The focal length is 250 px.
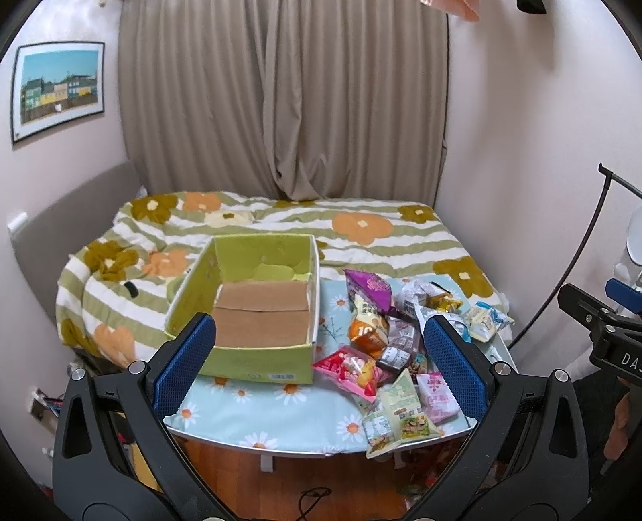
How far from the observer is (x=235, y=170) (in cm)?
140.9

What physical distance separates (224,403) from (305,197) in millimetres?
1246

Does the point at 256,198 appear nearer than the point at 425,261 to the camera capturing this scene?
No

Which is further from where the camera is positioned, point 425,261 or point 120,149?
point 120,149

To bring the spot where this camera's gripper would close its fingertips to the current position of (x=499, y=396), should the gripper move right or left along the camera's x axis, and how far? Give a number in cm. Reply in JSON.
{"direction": "right", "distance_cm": 5.8}

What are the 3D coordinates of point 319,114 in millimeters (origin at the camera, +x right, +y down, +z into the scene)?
(-6, -778, 1298)

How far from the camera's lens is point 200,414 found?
30.7 cm

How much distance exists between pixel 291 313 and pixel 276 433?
26.5 centimetres

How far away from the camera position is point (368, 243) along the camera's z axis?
1.083 m

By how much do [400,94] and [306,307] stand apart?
1363 millimetres

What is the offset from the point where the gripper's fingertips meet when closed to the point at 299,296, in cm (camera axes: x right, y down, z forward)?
(-4.7, 7.7, 42.4)

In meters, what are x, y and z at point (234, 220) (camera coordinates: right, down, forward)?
(-0.434, -0.135, 1.193)

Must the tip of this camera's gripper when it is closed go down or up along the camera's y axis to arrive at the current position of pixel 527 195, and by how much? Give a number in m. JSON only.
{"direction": "up", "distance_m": 0.234}

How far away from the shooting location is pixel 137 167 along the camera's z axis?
1294 mm

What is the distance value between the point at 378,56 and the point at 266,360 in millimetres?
1577

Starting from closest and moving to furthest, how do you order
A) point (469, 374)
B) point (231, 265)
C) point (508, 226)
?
point (469, 374) < point (231, 265) < point (508, 226)

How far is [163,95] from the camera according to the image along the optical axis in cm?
111.9

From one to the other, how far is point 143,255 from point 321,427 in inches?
41.20

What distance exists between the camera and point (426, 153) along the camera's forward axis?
1.368 m

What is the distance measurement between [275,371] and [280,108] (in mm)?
1350

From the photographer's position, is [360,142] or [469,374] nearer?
[469,374]

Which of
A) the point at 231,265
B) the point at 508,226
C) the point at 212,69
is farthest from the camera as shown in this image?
the point at 212,69

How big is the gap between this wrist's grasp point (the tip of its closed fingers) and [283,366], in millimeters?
271

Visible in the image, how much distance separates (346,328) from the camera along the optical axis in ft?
1.671

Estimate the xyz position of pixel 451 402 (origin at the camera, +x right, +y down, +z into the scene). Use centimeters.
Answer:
(21.4, 25.6, 30.3)

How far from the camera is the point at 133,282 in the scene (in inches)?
31.38

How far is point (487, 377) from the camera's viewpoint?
6.4 cm
